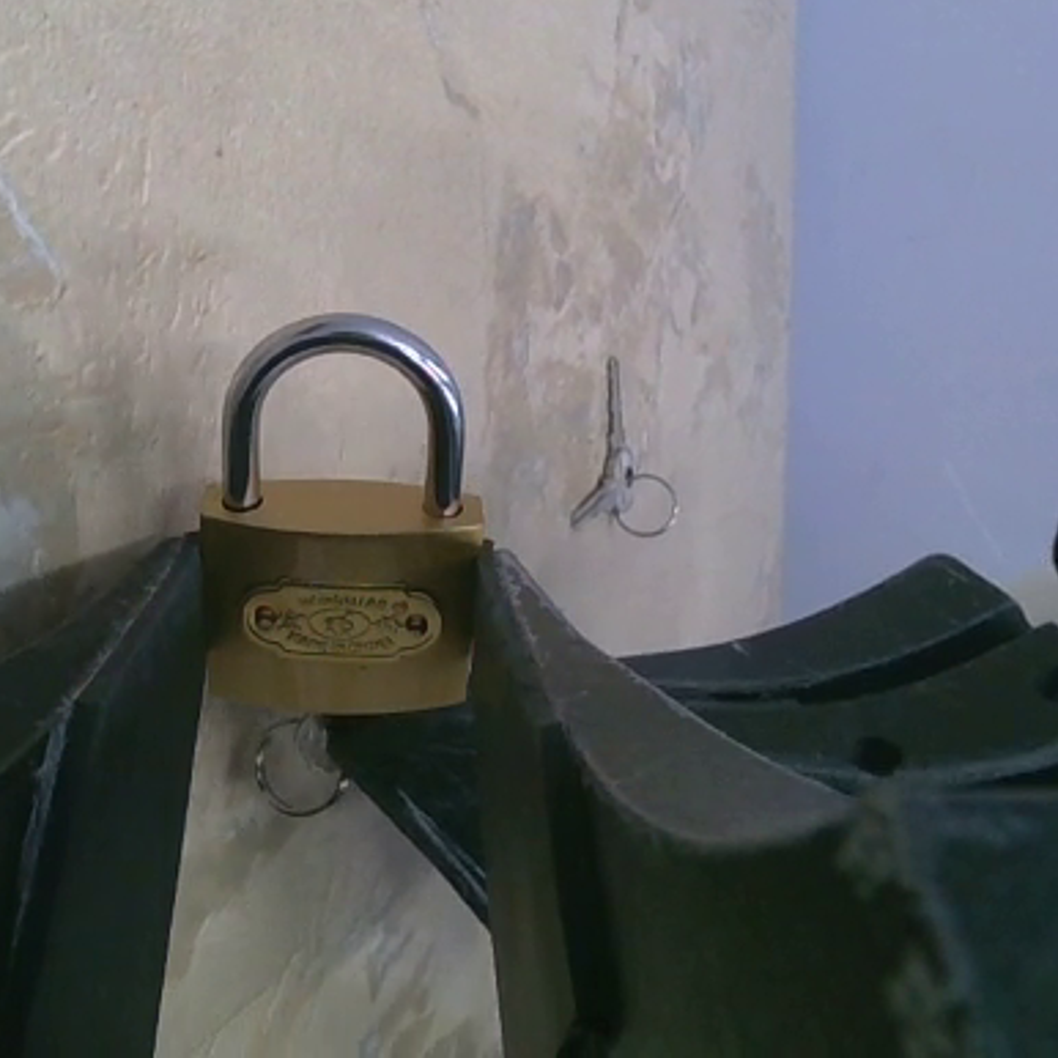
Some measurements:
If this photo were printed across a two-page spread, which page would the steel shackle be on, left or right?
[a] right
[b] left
b
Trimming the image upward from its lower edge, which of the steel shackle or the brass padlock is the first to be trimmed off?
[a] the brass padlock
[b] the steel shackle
a
